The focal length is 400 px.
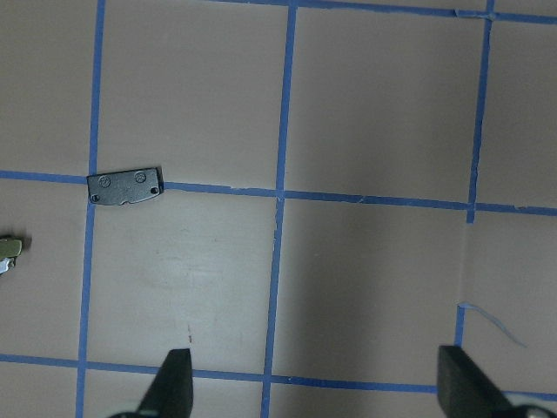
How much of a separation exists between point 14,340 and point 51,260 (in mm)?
117

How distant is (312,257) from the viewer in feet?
1.691

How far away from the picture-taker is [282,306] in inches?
20.40

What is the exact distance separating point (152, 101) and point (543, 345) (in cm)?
58.9

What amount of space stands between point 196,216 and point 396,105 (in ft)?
0.947

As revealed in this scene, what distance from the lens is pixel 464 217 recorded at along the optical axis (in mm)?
512

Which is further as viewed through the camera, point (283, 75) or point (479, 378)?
point (283, 75)

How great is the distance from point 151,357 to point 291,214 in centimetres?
25.9

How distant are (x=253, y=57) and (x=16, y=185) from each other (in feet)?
1.129

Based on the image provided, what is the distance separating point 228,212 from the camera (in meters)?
0.514

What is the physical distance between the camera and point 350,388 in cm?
52.1

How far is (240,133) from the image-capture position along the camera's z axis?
20.08 inches

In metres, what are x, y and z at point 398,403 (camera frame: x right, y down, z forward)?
(0.152, 0.250, 0.522)

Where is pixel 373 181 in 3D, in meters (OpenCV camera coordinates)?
(0.118, -0.037, 0.511)

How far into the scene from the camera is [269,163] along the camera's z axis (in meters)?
0.511

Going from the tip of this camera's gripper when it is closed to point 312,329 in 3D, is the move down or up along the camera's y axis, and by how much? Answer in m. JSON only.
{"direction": "down", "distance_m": 0.095}

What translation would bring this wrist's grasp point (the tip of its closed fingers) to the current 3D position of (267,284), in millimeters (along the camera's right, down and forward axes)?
(-29, 37, 357)

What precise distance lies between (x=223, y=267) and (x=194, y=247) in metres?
0.045

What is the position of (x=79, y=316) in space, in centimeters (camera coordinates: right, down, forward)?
(-26.0, 13.7, 52.1)

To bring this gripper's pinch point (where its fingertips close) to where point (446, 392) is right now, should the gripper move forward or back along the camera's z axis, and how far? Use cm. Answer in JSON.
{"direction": "back", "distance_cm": 2.3}

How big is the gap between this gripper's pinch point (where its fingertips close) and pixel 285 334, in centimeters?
37.4

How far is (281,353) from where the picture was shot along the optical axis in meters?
0.521

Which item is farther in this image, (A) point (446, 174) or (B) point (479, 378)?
(A) point (446, 174)

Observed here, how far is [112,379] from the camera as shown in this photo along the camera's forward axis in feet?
1.720
